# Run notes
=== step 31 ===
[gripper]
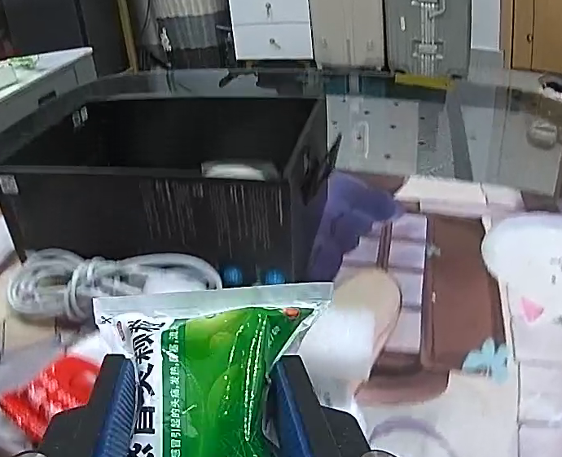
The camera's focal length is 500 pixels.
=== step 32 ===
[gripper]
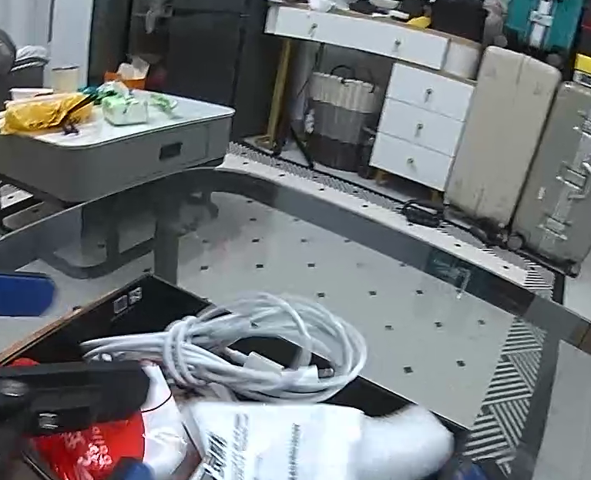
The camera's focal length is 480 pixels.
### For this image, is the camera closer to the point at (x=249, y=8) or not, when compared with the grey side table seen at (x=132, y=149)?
No

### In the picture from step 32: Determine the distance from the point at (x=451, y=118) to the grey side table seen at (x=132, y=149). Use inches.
49.8

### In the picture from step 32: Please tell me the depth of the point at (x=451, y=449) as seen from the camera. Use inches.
6.3

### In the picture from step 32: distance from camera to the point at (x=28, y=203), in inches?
56.8

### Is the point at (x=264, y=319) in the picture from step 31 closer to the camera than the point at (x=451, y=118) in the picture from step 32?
Yes

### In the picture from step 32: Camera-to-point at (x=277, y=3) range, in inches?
79.6

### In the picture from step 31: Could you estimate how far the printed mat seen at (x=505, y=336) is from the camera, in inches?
9.0

